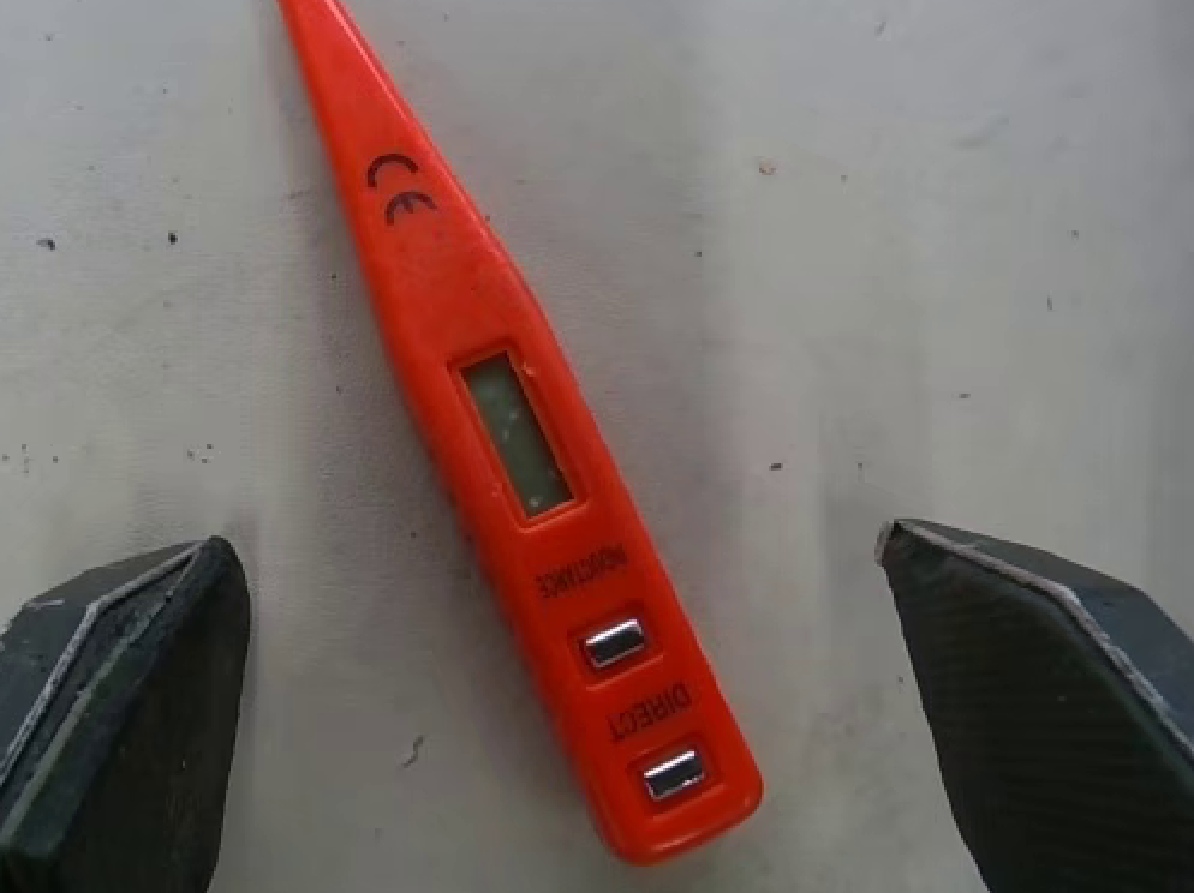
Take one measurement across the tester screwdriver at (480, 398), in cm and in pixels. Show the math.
Physical size: about 1.6 cm
Endpoints: (419, 426), (566, 360)
Size in the image = sqrt((566 - 419)^2 + (426 - 360)^2) = 161 px
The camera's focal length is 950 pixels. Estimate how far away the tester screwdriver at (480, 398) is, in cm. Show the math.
Depth = focal length * physical size / size in the image = 950 * 1.6 / 161 = 9.4 cm
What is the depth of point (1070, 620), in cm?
7.1
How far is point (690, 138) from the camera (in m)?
0.111
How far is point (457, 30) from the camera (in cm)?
10.5
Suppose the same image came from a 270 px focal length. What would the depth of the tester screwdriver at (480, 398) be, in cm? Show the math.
Depth = focal length * physical size / size in the image = 270 * 1.6 / 161 = 2.7 cm
